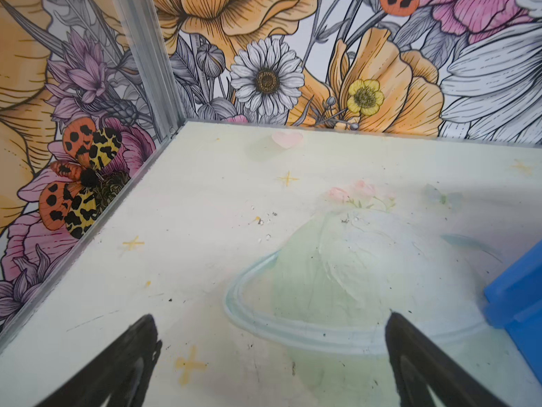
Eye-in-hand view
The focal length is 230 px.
Is the spot at column 493, row 328 farther from the camera than the spot at column 446, row 144, or is it the other way around?
Of the spot at column 493, row 328 and the spot at column 446, row 144, the one with the larger depth is the spot at column 446, row 144.
Is the spot at column 513, row 229 farther from the camera than the spot at column 510, row 114, or is it the other way around?
Of the spot at column 513, row 229 and the spot at column 510, row 114, the one with the larger depth is the spot at column 510, row 114.
Is the spot at column 479, row 235 farther from the camera than the spot at column 256, row 136, or is it the other way around?
Of the spot at column 479, row 235 and the spot at column 256, row 136, the one with the larger depth is the spot at column 256, row 136.
What's the z-distance of the spot at column 464, row 261 from the camera? A rough figure will do.
The spot at column 464, row 261 sits 232 mm from the camera.
How distant is the spot at column 446, row 144 from the spot at column 464, row 261? A rough figure will do.
Taking depth into account, the spot at column 464, row 261 and the spot at column 446, row 144 are 210 mm apart.
How far off is the spot at column 493, row 328 from the spot at column 510, row 114? A rough figure will do.
The estimated distance from the spot at column 493, row 328 to the spot at column 510, row 114 is 347 mm.
